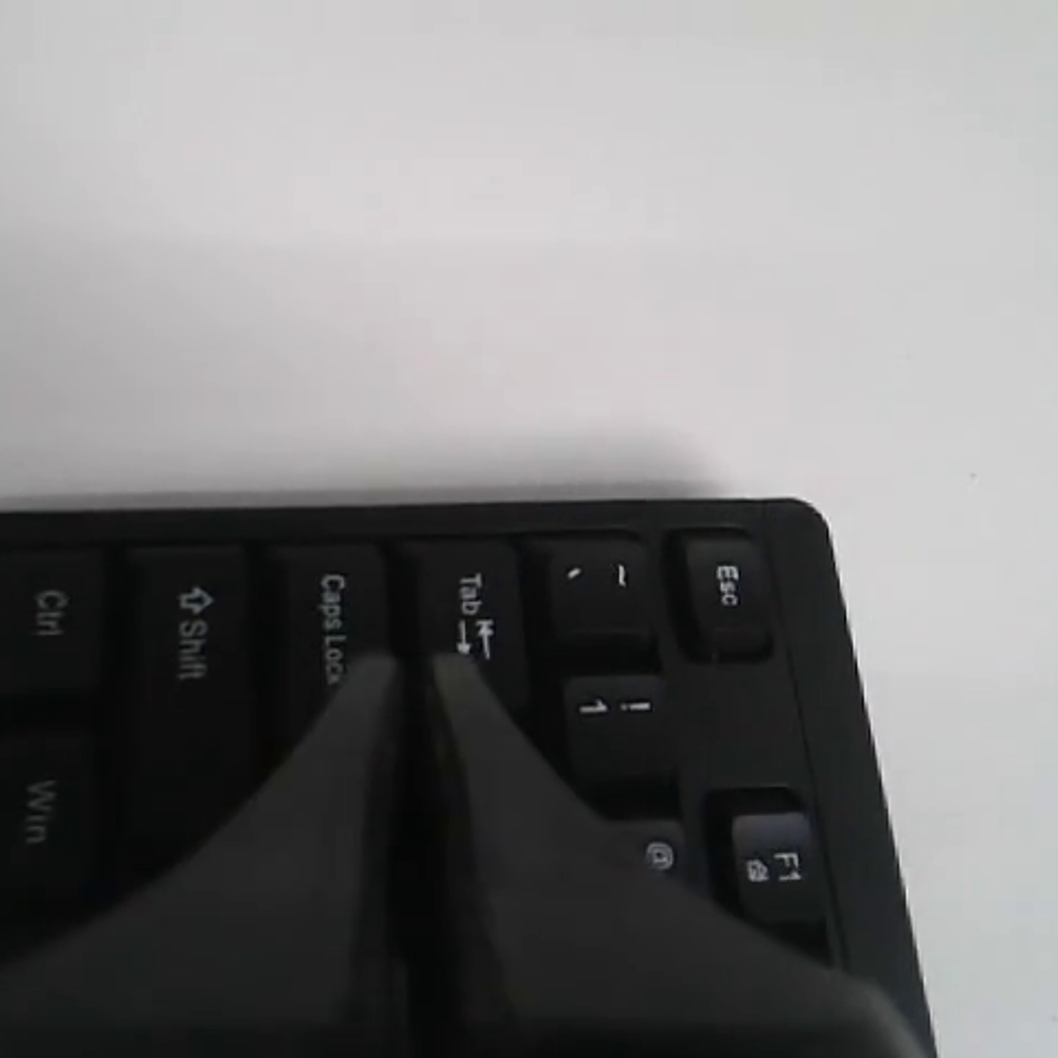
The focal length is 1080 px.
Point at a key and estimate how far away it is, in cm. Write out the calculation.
Location: (38, 596)
Edge pixels: (39, 552), (39, 693)
Span in the image = 693 - 552 = 141 px
Real span: about 1.9 cm
Depth = focal length * real span / span in the image = 1080 * 1.9 / 141 = 14.6 cm
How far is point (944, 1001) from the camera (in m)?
0.163
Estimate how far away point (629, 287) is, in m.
0.199
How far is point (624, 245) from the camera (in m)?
0.202
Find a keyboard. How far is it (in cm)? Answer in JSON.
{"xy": [73, 688], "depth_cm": 14.1}
